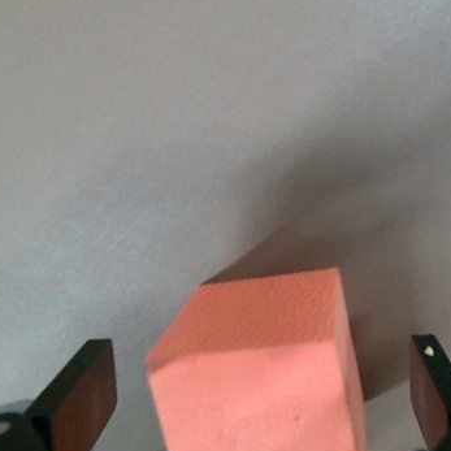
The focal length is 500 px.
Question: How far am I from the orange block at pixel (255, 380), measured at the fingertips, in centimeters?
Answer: About 2.7 centimeters.

